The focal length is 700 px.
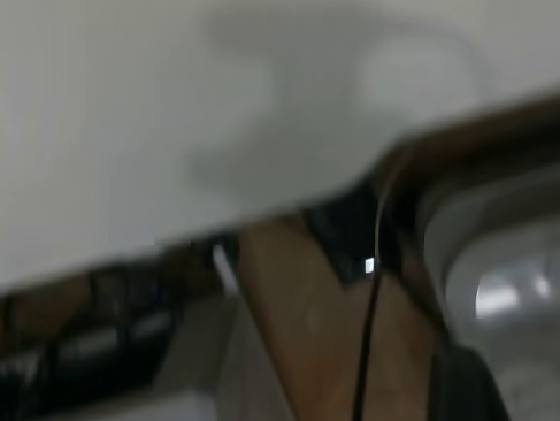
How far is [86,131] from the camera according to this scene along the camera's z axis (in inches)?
15.92

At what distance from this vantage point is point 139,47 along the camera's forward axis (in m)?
0.390

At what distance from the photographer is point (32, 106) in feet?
1.319

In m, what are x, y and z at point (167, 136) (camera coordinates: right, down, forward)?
(-0.063, -0.042, 0.403)

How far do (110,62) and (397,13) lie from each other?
0.157 m

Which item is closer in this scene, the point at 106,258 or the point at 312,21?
the point at 312,21

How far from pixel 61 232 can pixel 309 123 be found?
0.160m

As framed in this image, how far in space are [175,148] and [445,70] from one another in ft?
0.513

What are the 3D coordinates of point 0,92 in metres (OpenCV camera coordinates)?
(-0.153, -0.065, 0.401)

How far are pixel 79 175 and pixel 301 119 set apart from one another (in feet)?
0.431

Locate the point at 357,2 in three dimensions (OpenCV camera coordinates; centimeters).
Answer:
(4.1, -11.0, 37.8)

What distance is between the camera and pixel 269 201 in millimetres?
410

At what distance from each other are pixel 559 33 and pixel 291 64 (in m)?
0.144

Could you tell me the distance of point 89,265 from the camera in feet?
1.403

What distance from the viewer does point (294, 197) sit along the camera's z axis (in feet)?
1.341

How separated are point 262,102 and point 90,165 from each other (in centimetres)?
10.5

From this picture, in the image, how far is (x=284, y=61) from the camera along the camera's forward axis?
38.8 centimetres

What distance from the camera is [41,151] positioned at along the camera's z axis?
40.9 centimetres

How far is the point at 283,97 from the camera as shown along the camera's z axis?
1.289 ft
